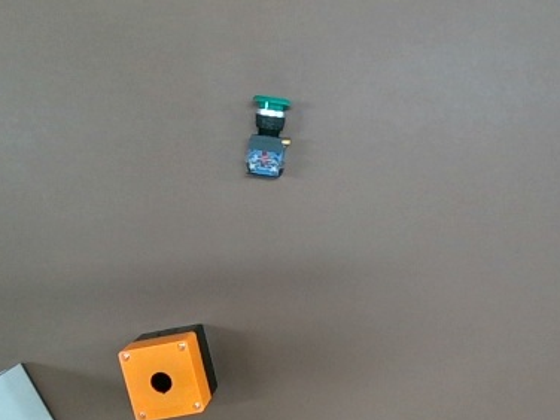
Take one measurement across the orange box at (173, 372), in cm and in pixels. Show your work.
Physical span ≈ 8.7 cm
Endpoints: (125, 382), (211, 365)
Apparent span = √((211 − 125)² + (382 − 365)²) = 88 px
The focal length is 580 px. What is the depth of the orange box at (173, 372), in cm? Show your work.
Distance from the camera = focal length × physical span ÷ apparent span = 580 × 8.7 ÷ 88 = 57.3 cm
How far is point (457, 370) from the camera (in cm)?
64.3
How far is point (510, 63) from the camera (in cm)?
58.3
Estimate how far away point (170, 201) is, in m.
0.610
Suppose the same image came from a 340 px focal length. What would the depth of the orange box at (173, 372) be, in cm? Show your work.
Distance from the camera = focal length × physical span ÷ apparent span = 340 × 8.7 ÷ 88 = 33.6 cm
